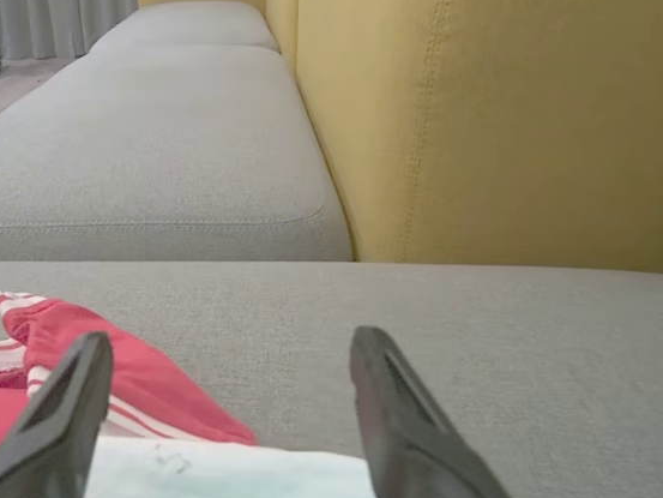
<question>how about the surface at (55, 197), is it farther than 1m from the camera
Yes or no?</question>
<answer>no</answer>
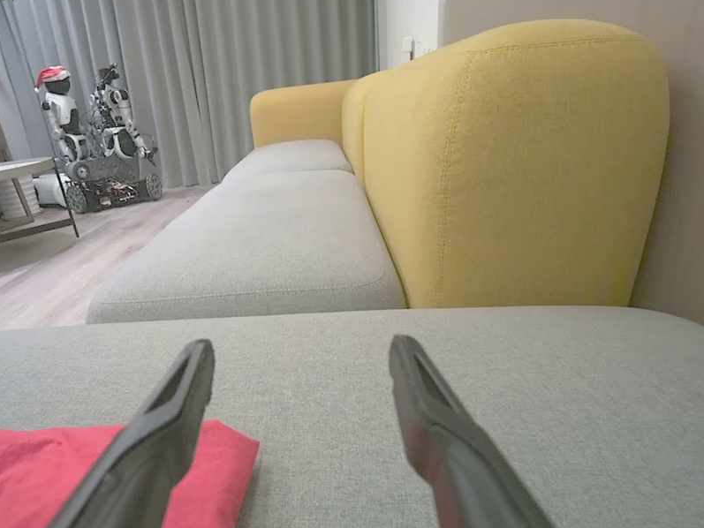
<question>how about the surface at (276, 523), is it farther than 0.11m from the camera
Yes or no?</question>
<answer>yes</answer>
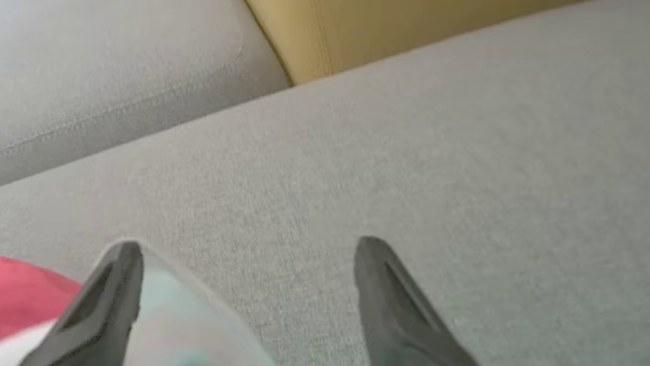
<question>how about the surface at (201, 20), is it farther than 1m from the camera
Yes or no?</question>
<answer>no</answer>
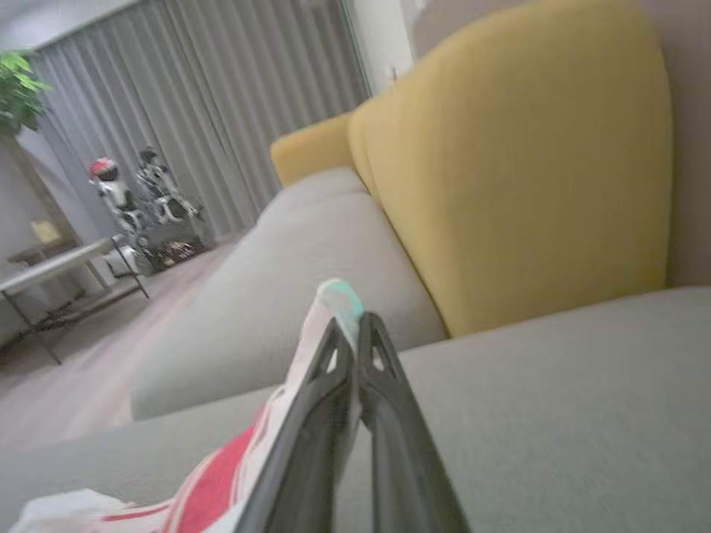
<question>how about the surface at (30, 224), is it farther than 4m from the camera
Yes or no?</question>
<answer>no</answer>
